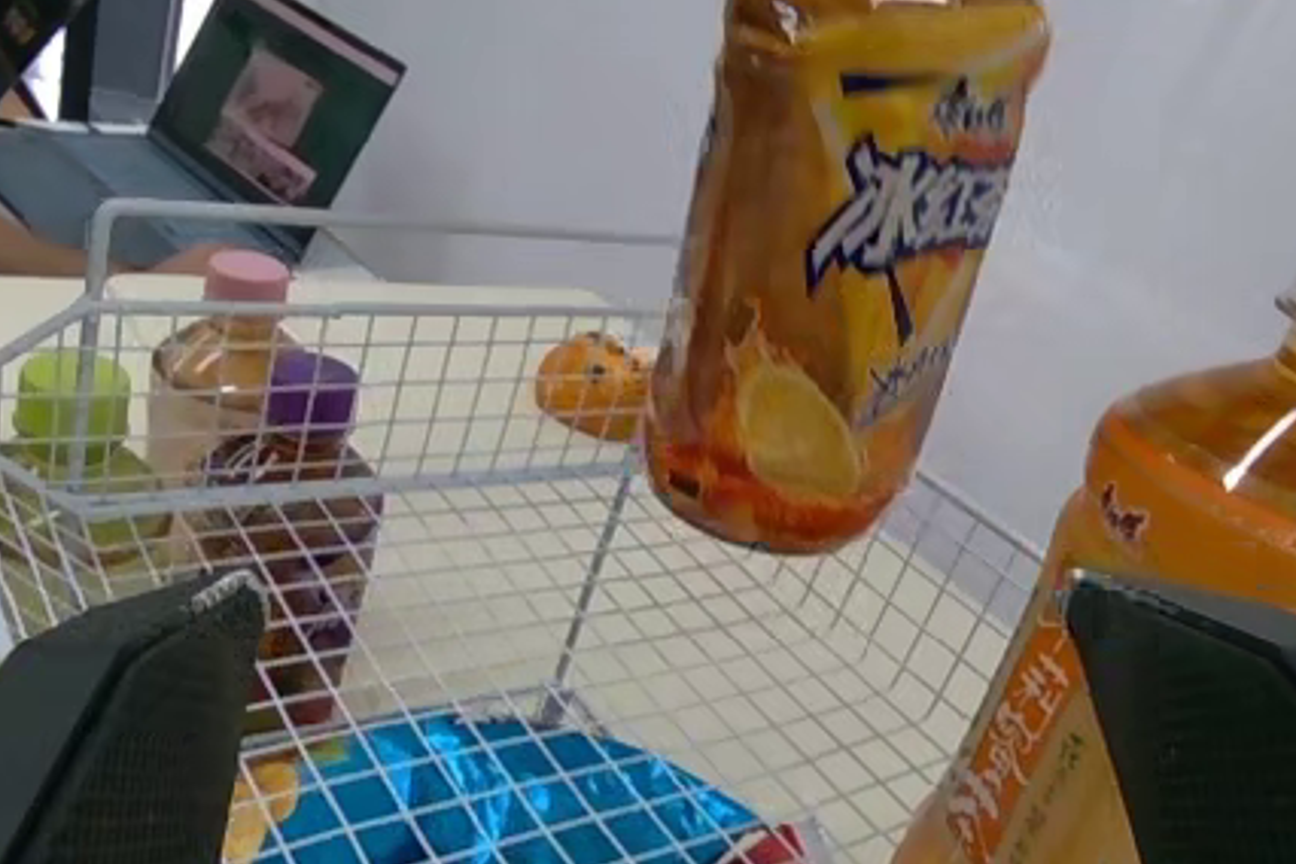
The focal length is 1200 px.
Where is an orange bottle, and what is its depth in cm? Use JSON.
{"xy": [883, 28], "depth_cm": 19.1}
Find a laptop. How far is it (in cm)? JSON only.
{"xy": [266, 114], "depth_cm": 123.1}
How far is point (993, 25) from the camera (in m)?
0.194
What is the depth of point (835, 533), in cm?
24.2
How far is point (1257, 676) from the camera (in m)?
0.077
